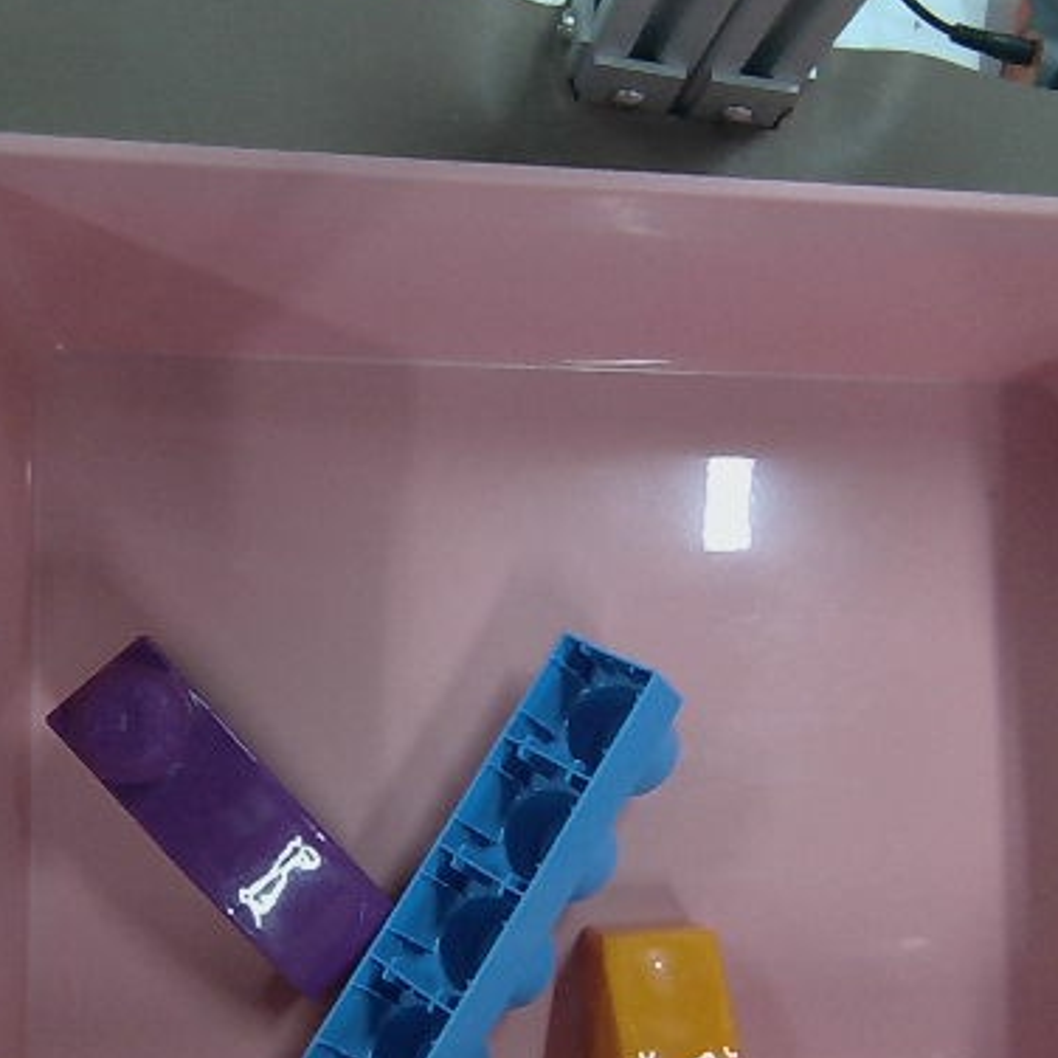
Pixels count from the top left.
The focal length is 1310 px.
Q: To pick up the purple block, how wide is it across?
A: Approx. 1.2 inches
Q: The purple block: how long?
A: Approx. 3.7 inches
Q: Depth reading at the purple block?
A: Approx. 12.3 inches
